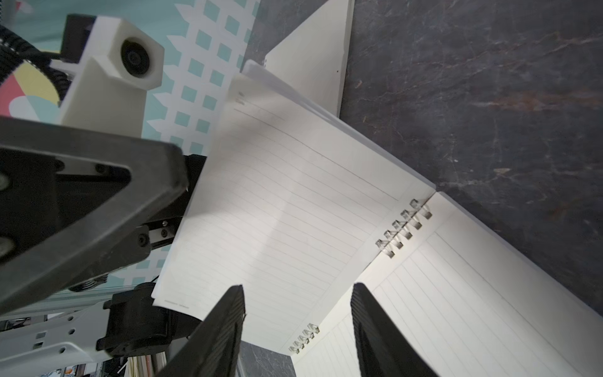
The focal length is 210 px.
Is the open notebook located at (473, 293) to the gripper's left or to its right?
Hmm, right.
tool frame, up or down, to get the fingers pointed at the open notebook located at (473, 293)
You'd move down.
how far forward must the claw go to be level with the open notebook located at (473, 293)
Approx. 25 millimeters.
